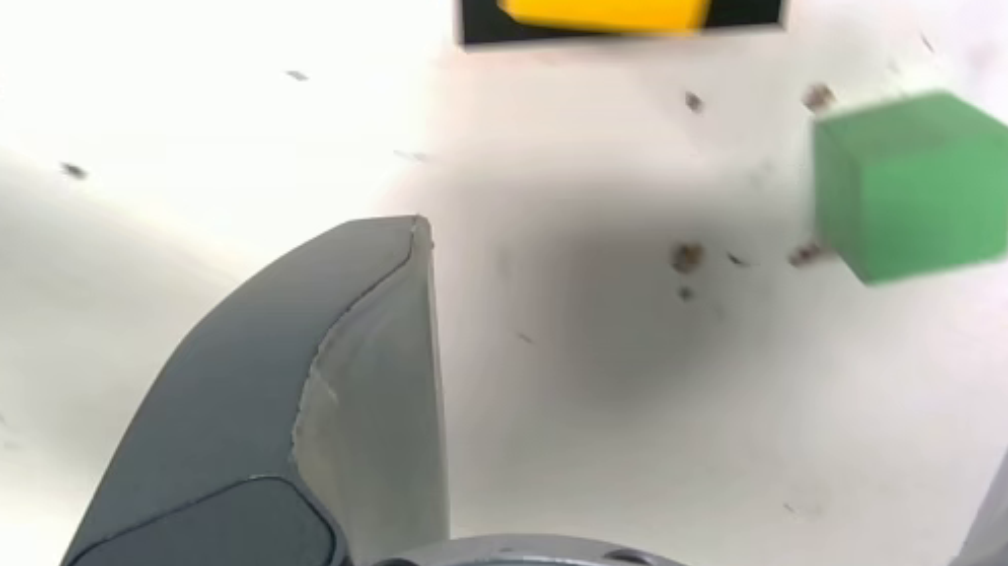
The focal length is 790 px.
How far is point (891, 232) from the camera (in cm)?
22.4
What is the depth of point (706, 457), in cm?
32.1
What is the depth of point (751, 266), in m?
0.277
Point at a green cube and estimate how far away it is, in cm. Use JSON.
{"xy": [915, 175], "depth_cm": 21.5}
